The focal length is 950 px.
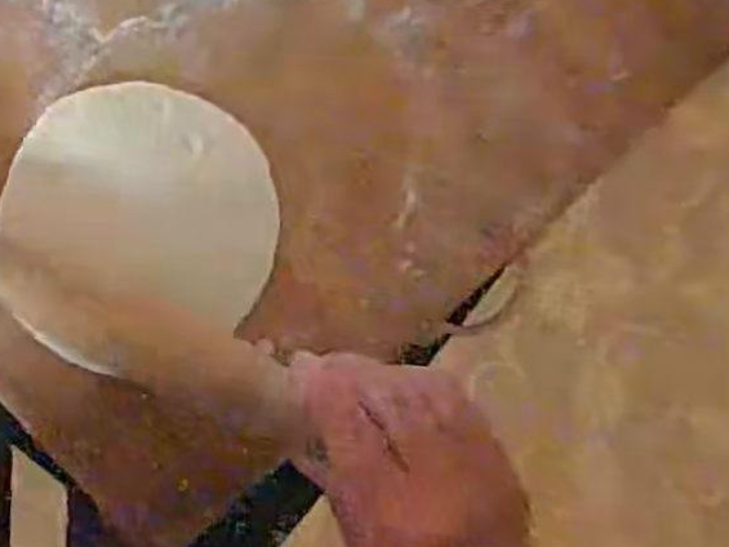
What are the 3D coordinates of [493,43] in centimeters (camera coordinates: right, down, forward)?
(5.9, -11.1, 48.2)

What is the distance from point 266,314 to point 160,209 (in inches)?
2.79

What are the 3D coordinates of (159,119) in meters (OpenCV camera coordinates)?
(-0.094, -0.072, 0.429)

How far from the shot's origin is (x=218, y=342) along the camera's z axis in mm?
447

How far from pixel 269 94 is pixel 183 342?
0.125 metres

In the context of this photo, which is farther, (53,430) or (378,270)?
(378,270)

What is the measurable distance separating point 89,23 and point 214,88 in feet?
0.217

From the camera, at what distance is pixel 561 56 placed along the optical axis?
1.602 feet

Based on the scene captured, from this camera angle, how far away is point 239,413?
1.467 feet

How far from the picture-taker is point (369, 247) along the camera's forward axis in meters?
0.471

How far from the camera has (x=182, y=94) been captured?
430 mm

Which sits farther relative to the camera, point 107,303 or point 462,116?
point 462,116

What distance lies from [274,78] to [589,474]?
0.224m

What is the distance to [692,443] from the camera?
17.48 inches

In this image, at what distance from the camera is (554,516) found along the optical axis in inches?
17.42

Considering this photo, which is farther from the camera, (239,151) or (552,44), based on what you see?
(552,44)

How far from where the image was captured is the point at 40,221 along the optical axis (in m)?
0.417

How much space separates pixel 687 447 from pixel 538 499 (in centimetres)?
6.3

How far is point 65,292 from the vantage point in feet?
1.384

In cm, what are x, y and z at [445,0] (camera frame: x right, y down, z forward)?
(3.6, -13.1, 47.3)

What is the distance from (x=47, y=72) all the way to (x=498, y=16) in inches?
8.56
